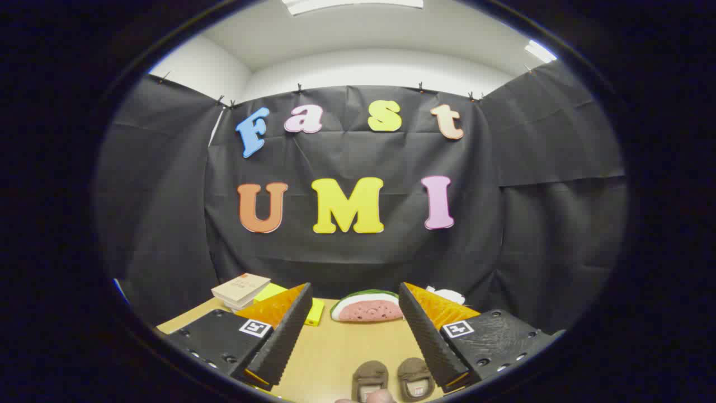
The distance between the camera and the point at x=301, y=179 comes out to 90.4 cm.
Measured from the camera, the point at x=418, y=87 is 95.0 cm away.
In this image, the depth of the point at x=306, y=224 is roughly 88.0 cm.
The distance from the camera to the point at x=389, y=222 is 88.2 cm.
